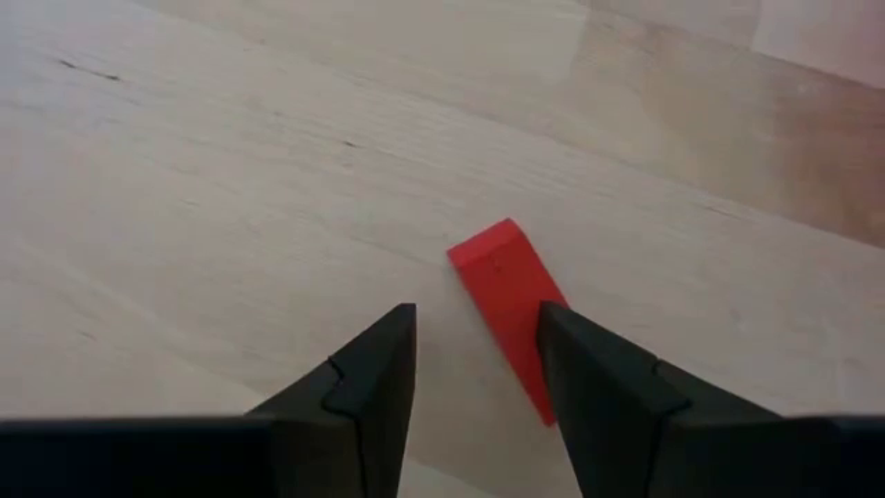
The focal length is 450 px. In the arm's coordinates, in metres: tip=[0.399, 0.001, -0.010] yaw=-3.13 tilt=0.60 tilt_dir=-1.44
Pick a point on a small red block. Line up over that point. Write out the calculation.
Small red block: at (512, 314)
Where the gripper would land: (484, 323)
Offset right in the picture ≈ 0.007 m
Offset up in the picture ≈ 0.002 m
Picture right, in the arm's axes = (cos(yaw), sin(yaw)) = (cos(-3.13), sin(-3.13)) = (-1.000, -0.012)
Picture up, in the arm's axes = (-sin(yaw), cos(yaw)) = (0.012, -1.000)
Move = offset right × picture right + offset up × picture up = 0.007 × (-1.000, -0.012) + 0.002 × (0.012, -1.000) = (-0.007, -0.002) m
Target = tip + move = (0.399, 0.001) + (-0.007, -0.002) = (0.392, -0.001) m
Distance to move = √((-0.007)² + (-0.002)²) = 0.007 m
Lined up to begin with (within 0.02 m)? 0.007 < 0.02, so yes
